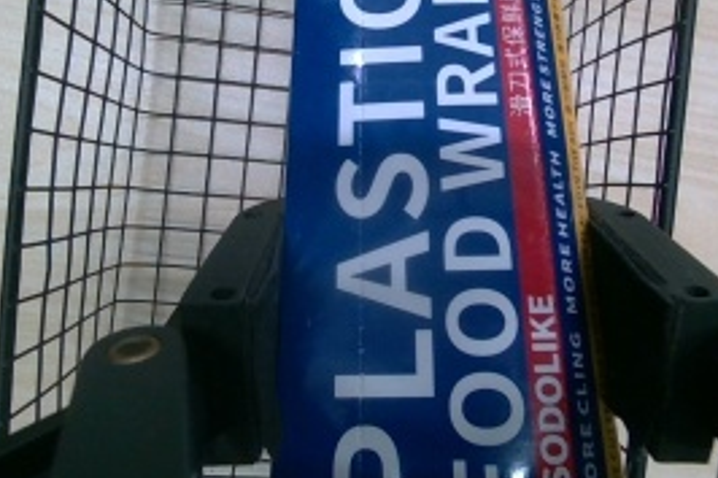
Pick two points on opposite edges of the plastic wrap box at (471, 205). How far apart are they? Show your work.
Real size ≈ 4.2 cm
Edges: (287, 205), (584, 205)
Size in the image = 584 - 287 = 297 px
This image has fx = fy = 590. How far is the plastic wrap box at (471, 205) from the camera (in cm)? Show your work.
Distance = focal length · real size / size in the image = 590 · 4.2 / 297 = 8.3 cm
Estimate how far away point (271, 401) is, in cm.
7.5
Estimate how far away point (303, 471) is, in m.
0.073
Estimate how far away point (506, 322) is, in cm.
7.7
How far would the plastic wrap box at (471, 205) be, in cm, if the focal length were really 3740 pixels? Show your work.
Distance = focal length · real size / size in the image = 3740 · 4.2 / 297 = 52.9 cm
